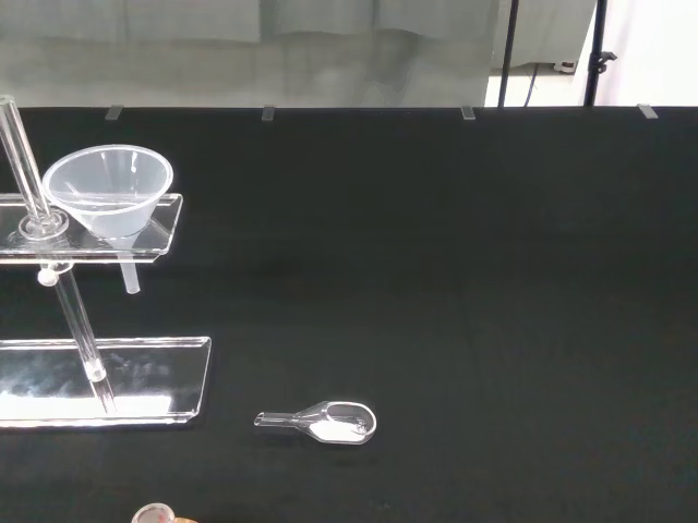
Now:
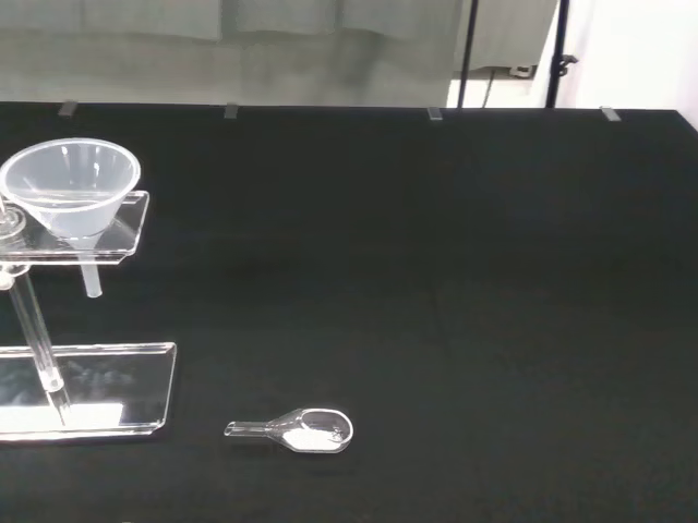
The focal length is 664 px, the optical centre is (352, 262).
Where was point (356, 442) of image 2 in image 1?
[379, 434]
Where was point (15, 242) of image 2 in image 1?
[59, 242]
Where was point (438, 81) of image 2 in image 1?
[475, 79]
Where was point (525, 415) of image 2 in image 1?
[547, 412]
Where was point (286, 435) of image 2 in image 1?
[312, 426]
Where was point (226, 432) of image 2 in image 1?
[256, 422]
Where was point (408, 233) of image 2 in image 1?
[437, 232]
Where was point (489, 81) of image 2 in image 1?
[532, 76]
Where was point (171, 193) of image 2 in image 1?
[209, 194]
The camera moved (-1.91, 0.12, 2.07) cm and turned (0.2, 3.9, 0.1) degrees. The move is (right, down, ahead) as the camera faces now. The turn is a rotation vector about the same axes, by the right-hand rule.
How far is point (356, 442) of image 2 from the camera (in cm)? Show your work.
Match in image 1: (379, 434)
Lens distortion: small
Without the rotation = (379, 434) rotated by (-0.2, -3.9, -0.1) degrees = (334, 436)
Shift in x = 334 − 356 = -22 px
Pixels from centre = 334 − 352 = -18 px
Depth = (focal length × move right − pixels from centre × move ahead) / shift = (664 × (-1.91) − (-18) × 2.07) / (-22) = (-1268.24 − (-37.26)) / (-22) = -1230.98 / (-22) = 56.0 cm
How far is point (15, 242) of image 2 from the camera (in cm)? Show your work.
Match in image 1: (59, 242)
Lens distortion: small
Without the rotation = (59, 242) rotated by (-0.2, -3.9, -0.1) degrees = (3, 244)
Shift in x = 3 − 15 = -12 px
Pixels from centre = 3 − 352 = -349 px
Depth = (focal length × move right − pixels from centre × move ahead) / shift = (664 × (-1.91) − (-349) × 2.07) / (-12) = (-1268.24 − (-722.43)) / (-12) = -545.81 / (-12) = 45.5 cm
